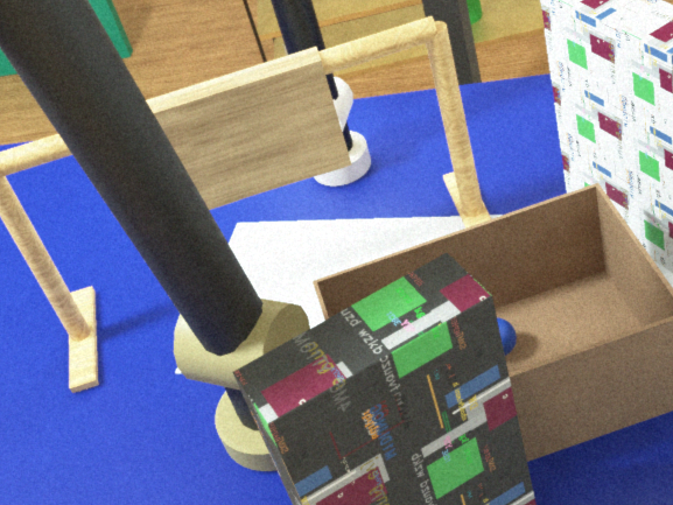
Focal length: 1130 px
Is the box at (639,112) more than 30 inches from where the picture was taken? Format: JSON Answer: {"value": true}
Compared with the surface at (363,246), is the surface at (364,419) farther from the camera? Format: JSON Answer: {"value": false}
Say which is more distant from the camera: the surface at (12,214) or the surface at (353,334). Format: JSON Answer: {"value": "surface at (12,214)"}
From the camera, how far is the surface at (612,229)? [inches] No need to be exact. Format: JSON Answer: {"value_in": 43}
